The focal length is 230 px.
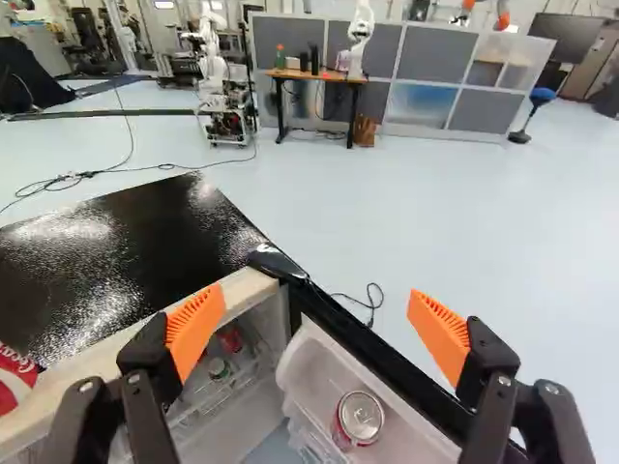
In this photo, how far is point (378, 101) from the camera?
306.0 cm

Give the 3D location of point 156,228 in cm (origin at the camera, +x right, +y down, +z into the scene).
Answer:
(-28.2, -2.4, 39.8)

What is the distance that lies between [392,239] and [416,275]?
0.32 meters

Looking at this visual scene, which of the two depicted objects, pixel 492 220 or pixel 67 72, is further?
pixel 67 72

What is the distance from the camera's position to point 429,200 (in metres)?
2.02

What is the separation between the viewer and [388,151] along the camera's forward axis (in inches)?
112.12

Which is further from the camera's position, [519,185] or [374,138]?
[374,138]

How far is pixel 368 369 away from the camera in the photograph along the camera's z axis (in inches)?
10.25

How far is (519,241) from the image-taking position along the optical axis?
165.8 centimetres

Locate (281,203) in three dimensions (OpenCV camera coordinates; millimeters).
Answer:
(-307, -320, 1901)

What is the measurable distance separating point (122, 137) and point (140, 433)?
378.9cm

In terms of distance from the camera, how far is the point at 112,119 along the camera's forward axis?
3232 mm

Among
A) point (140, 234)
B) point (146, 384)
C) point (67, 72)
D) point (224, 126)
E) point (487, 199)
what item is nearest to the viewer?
point (146, 384)

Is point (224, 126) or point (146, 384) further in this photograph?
point (224, 126)

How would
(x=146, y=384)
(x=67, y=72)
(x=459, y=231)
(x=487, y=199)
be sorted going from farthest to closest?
1. (x=67, y=72)
2. (x=487, y=199)
3. (x=459, y=231)
4. (x=146, y=384)

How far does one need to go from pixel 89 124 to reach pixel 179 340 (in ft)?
14.93

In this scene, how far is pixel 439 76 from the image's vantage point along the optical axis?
280.5 centimetres

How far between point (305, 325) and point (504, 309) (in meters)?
1.39

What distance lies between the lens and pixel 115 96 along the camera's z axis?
4142 millimetres

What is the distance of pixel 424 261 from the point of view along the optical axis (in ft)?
4.85

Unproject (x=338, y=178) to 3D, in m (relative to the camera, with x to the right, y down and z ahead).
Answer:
(0.189, -0.621, 2.247)

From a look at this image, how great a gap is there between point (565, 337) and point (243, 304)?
5.281 ft

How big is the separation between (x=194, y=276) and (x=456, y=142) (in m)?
3.87
